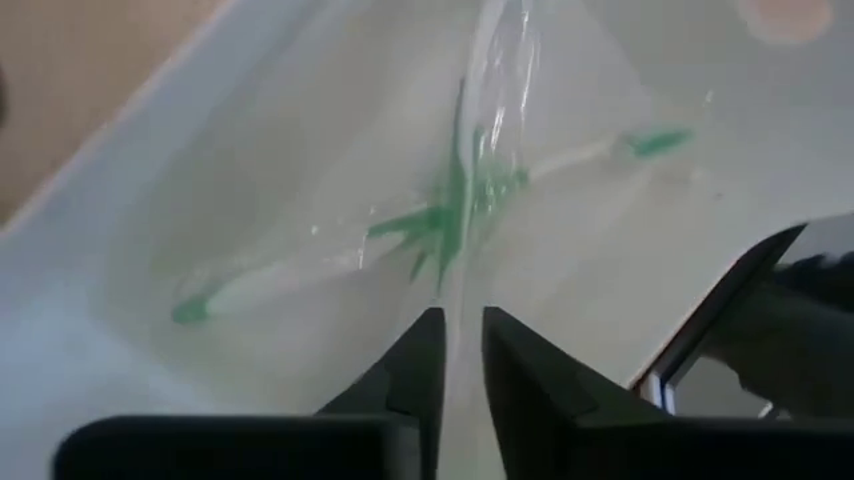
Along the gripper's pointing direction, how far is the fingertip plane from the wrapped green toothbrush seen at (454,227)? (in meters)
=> In the pointing direction, the distance still to close between the jaws and the wrapped green toothbrush seen at (454,227) is 0.056 meters.
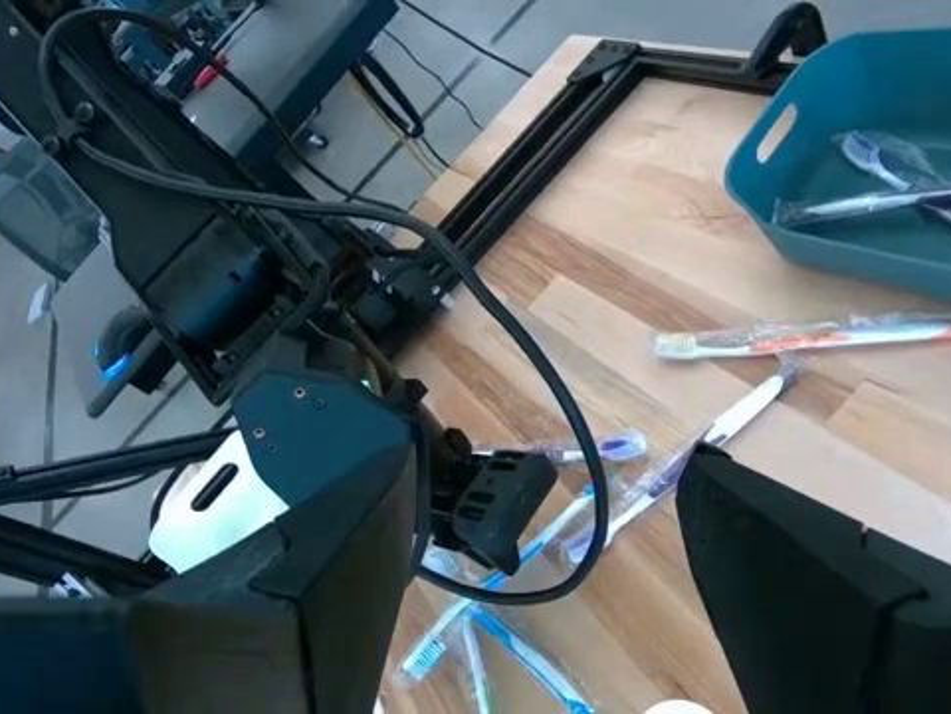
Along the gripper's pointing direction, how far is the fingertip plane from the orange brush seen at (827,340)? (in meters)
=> In the pointing direction, the distance still to close between the jaws and the orange brush seen at (827,340) is 0.285 meters.
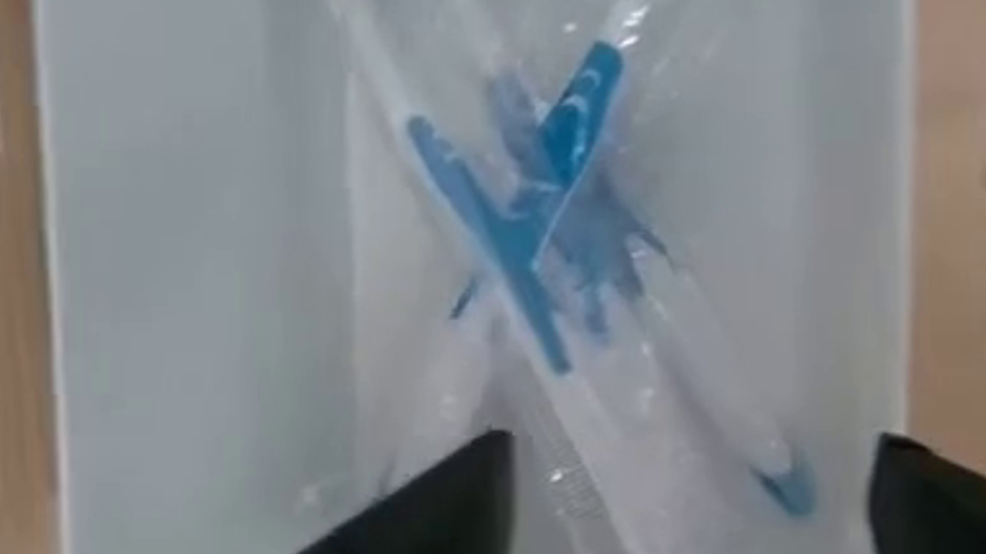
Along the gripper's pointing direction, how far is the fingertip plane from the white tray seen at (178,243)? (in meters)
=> In the pointing direction, the distance still to close between the jaws and the white tray seen at (178,243) is 0.059 meters.
